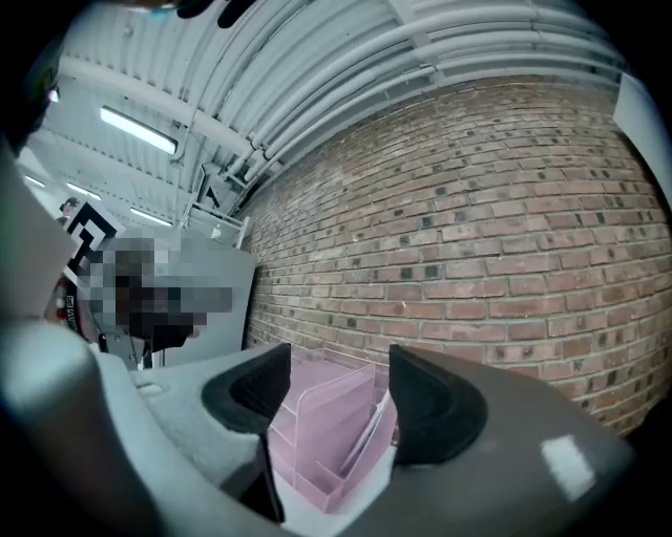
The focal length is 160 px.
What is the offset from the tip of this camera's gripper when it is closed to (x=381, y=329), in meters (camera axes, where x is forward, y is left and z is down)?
(0.382, -0.159, 0.150)

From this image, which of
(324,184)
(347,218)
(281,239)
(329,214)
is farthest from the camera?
(281,239)

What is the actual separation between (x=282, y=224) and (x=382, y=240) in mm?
812

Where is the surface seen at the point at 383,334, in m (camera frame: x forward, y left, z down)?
(0.481, -0.158, 0.216)

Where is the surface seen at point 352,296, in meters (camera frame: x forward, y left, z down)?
(0.595, -0.065, 0.108)

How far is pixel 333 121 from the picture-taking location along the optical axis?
1.04 metres

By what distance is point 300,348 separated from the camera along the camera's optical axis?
27.12 inches

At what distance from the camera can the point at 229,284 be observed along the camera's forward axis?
90.8cm

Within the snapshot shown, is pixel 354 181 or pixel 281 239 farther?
pixel 281 239

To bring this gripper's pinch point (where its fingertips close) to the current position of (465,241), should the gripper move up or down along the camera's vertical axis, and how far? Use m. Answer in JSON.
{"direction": "up", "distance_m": 0.132}

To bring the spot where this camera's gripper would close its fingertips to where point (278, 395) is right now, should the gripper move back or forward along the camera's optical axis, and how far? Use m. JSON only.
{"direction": "back", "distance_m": 0.032}

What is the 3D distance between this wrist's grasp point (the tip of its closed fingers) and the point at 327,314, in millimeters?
560

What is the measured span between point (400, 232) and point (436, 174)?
28.3 centimetres

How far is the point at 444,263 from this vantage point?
420 mm

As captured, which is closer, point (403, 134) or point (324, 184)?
point (403, 134)

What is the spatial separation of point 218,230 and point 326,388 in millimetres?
1302

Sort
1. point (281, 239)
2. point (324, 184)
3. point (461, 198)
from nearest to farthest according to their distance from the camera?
point (461, 198), point (324, 184), point (281, 239)

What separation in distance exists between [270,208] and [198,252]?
812 mm

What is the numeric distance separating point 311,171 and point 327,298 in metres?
0.99

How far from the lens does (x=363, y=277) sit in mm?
586

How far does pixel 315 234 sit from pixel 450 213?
63.0 cm

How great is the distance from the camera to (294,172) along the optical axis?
1309mm

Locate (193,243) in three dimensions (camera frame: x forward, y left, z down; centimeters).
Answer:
(73.8, 82.6, -14.1)

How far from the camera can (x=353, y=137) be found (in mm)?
906

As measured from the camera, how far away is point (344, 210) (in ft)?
2.46

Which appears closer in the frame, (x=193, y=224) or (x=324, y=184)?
(x=324, y=184)

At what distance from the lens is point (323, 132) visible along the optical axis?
1.16 metres
